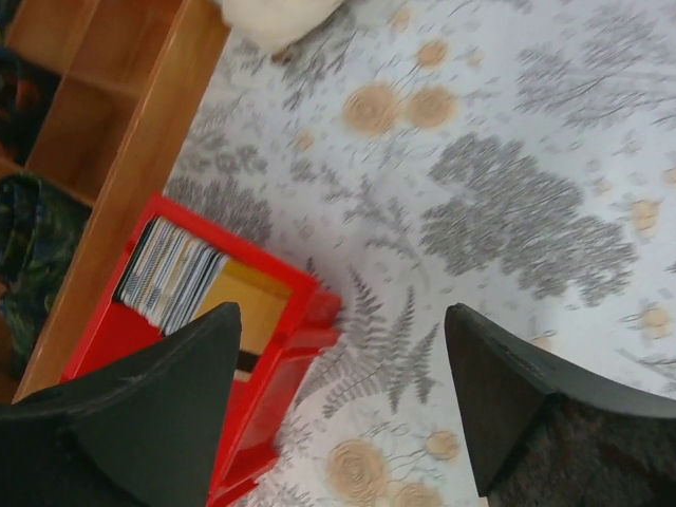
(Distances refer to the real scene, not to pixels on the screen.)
Point [590, 146] and point [164, 238] are 25.3 cm apart.
Given point [56, 146] and point [164, 238], the farther one from the lens is point [56, 146].
In camera coordinates, point [364, 269] has a depth of 29.9 cm.
Point [608, 117] sits 26.4 cm from the camera.
The depth at point [550, 73] is 27.9 cm.
